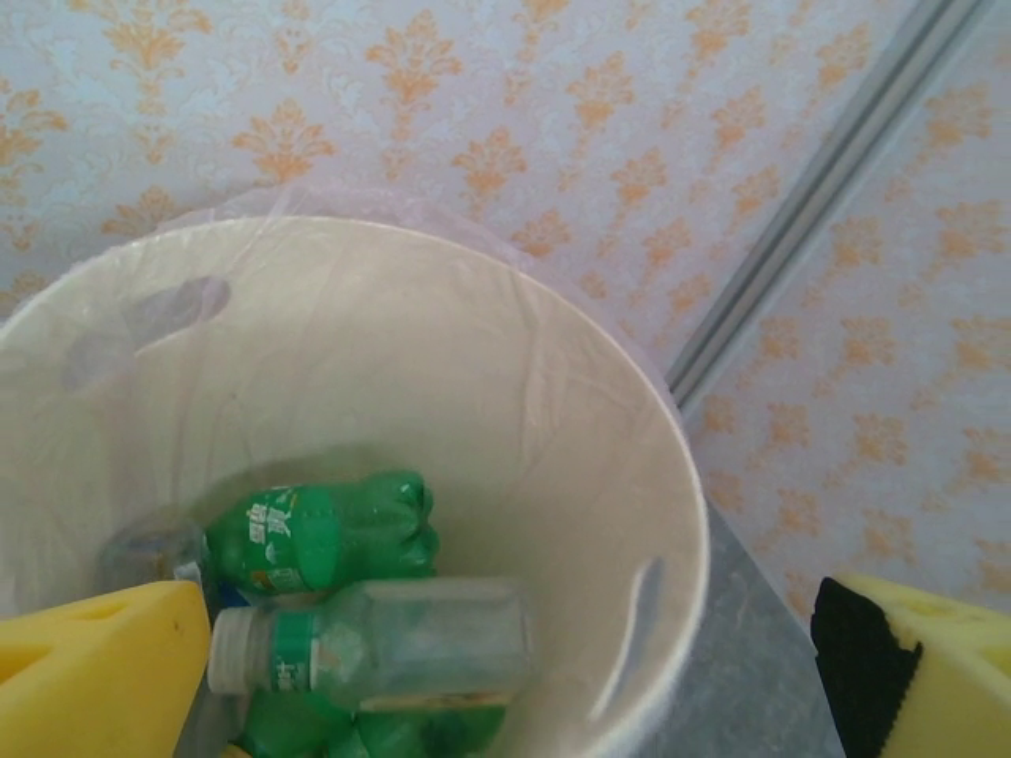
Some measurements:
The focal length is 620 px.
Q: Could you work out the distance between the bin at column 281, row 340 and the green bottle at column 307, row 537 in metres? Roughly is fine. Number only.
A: 0.11
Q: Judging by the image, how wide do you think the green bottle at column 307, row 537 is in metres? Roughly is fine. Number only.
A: 0.06
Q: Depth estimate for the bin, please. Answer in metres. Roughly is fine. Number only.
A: 0.34
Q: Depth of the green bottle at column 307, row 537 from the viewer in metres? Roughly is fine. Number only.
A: 0.34
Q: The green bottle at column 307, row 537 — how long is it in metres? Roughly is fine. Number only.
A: 0.12
